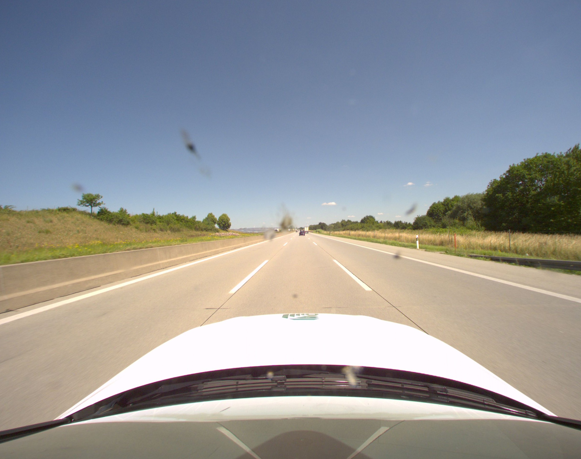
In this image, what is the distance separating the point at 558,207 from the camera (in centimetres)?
3194

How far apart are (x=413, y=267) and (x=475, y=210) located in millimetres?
83751

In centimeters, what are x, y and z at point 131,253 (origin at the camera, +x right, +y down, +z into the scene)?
(-575, 88, 827)

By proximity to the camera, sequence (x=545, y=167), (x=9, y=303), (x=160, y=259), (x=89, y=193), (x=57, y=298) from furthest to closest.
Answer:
1. (x=89, y=193)
2. (x=545, y=167)
3. (x=160, y=259)
4. (x=57, y=298)
5. (x=9, y=303)

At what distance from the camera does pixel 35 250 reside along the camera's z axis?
6311 mm

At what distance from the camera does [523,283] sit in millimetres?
5810

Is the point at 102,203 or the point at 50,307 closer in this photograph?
the point at 50,307

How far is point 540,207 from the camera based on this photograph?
36.4 metres

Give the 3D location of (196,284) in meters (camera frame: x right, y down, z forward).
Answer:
(-2.76, 1.60, 6.65)

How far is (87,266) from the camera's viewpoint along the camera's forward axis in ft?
21.4

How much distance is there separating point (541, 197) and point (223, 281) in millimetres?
50183

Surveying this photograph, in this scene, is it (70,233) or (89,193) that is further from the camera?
(89,193)

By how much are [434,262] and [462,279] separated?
3.41m

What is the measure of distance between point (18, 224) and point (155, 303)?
137 ft

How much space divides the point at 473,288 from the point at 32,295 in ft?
33.7

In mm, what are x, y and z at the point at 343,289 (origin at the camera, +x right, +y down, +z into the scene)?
(1381, 1522, 5659)

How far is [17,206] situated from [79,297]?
44459mm

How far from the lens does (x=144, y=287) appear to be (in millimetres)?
6432

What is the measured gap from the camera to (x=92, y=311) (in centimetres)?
451

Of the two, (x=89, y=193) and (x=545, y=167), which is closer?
(x=545, y=167)

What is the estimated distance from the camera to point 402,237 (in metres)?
28.2

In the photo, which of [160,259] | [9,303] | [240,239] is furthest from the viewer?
[240,239]

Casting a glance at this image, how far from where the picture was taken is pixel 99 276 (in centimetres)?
681
